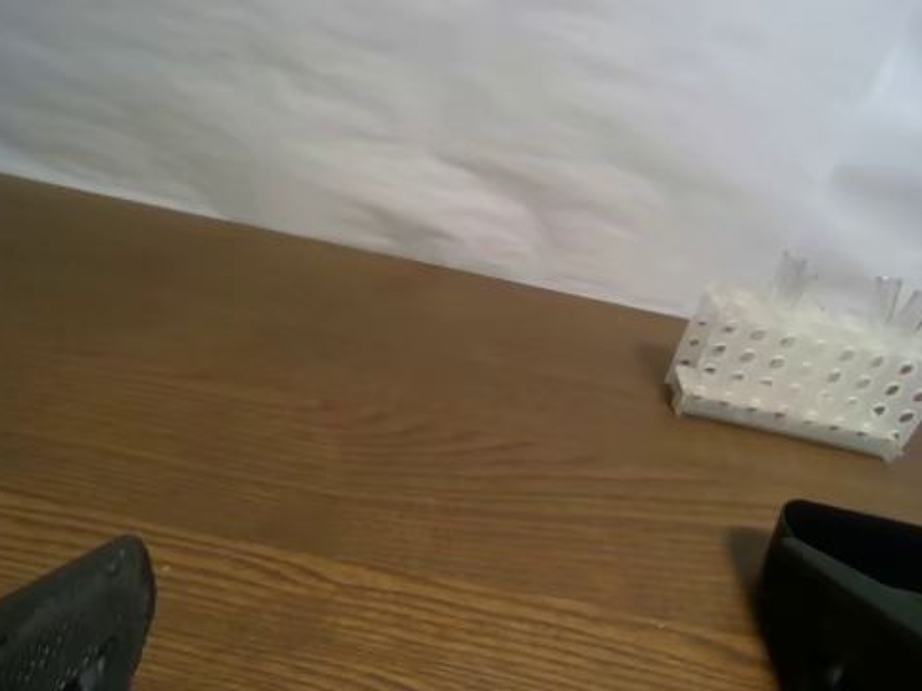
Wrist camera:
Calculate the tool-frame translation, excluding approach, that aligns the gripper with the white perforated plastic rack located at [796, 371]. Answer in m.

right: 0.232 / down: 0.146

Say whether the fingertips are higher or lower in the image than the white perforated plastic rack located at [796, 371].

lower

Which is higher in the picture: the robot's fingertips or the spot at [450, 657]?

the robot's fingertips

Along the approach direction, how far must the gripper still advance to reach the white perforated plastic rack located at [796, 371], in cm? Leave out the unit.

34.4

